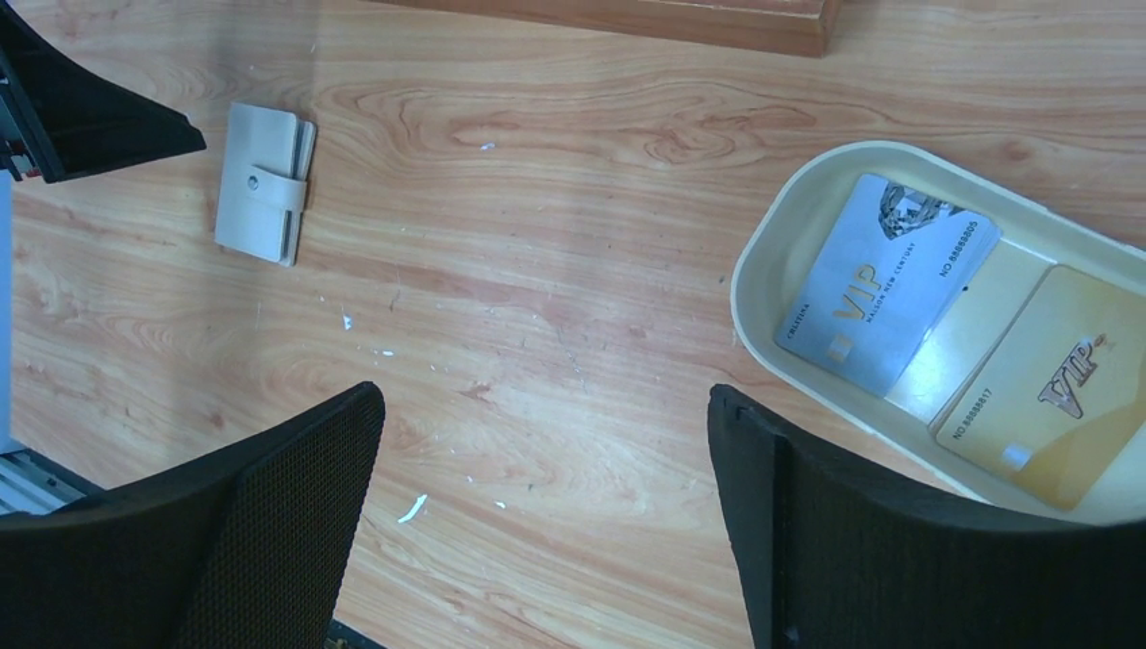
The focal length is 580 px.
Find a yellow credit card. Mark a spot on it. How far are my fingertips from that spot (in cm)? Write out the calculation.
Where the fingertips would meet: pixel (544, 398), depth ≈ 14.9 cm
Yellow credit card: pixel (1048, 413), depth ≈ 23.3 cm
Forward = object depth − fingertip depth = 23.3 − 14.9 = 8.4 cm
Right of the fingertips ≈ 20.1 cm
Down from the fingertips ≈ 1.8 cm
Distance = √(forward² + right² + down²) = √(8.4² + 20.1² + 1.8²) = 21.9 cm
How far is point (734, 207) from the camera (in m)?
0.288
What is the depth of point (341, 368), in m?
0.411
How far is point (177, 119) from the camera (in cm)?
35.3
